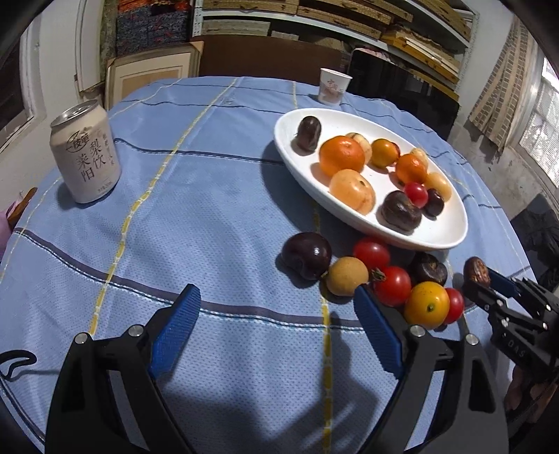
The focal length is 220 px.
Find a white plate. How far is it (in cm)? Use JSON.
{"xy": [445, 232], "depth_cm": 18.4}
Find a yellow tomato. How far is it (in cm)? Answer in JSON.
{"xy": [428, 305], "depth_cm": 11.1}
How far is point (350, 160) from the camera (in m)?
0.183
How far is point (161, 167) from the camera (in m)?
0.197
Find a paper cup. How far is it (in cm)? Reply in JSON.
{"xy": [334, 82], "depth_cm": 37.7}
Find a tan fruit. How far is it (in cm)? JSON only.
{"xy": [348, 273], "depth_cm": 12.9}
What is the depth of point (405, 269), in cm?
16.0
